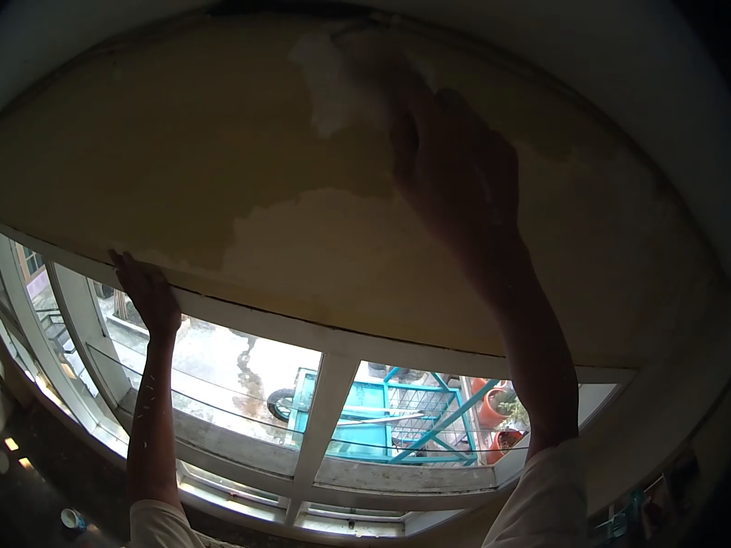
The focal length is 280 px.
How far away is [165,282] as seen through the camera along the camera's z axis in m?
0.31

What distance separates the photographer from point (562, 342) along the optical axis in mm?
202

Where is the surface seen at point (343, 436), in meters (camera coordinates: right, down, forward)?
(-0.117, 0.990, 1.507)

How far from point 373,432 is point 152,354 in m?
1.57

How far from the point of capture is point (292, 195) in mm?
236

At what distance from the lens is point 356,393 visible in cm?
177.0

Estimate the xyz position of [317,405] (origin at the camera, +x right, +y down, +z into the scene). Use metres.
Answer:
(-0.075, 0.214, 0.417)

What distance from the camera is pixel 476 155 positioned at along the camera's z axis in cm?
14.0

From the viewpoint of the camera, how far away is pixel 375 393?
1830 millimetres

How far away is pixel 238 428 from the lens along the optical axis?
7.376 ft

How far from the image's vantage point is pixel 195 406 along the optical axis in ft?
7.99

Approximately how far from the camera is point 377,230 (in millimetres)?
244

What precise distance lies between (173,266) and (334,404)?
314mm

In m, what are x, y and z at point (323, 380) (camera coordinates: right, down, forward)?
(-0.061, 0.159, 0.393)
